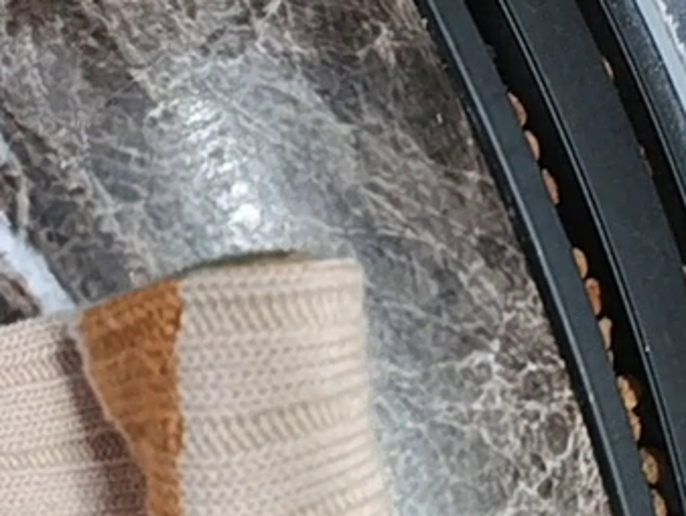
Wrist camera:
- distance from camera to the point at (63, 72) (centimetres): 10
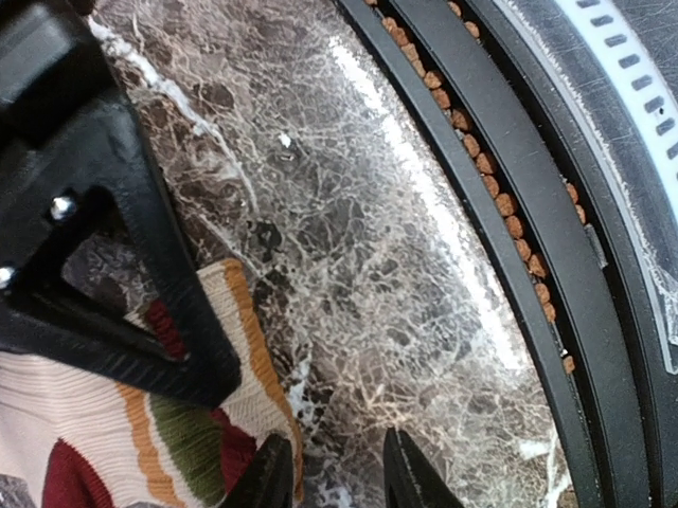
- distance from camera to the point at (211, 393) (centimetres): 9
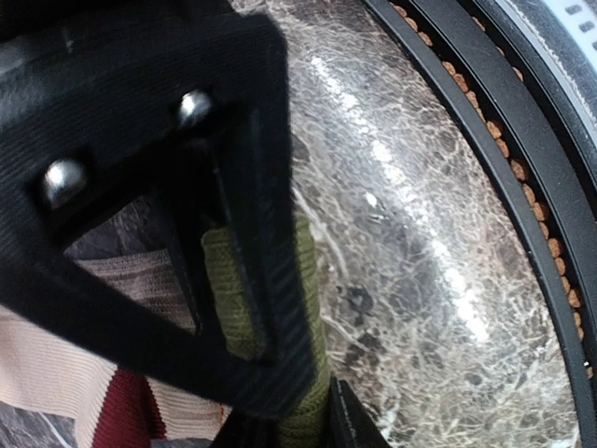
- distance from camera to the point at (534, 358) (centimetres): 9
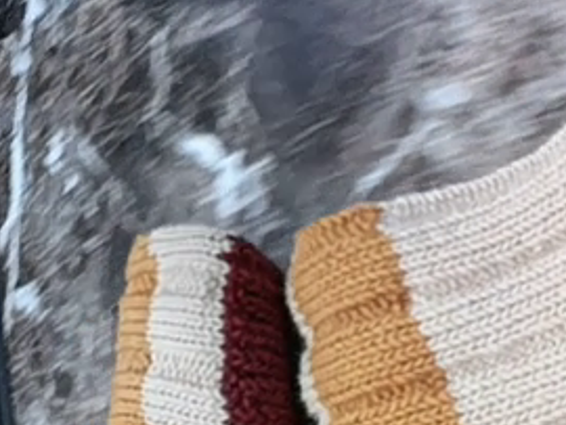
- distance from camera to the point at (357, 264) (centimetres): 9
